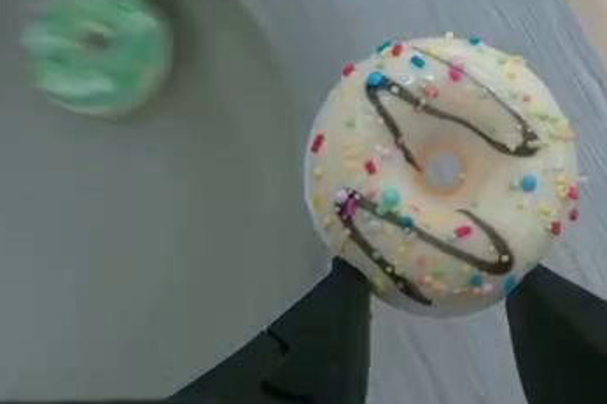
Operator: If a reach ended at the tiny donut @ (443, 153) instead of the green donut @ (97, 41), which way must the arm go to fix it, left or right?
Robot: left
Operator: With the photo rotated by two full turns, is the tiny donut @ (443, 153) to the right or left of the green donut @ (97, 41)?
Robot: right
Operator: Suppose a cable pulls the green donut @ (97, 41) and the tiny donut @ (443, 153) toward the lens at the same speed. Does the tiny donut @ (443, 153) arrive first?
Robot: yes
